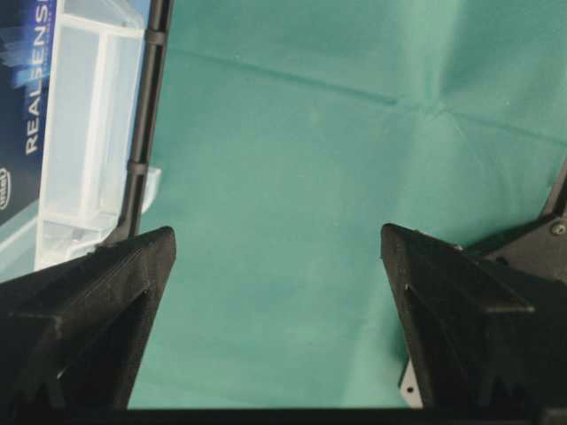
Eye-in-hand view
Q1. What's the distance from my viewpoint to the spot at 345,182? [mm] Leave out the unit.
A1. 369

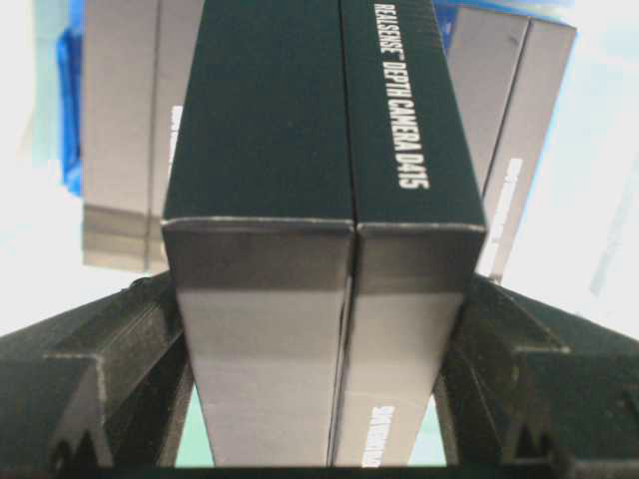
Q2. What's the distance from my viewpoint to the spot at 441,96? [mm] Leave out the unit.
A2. 112

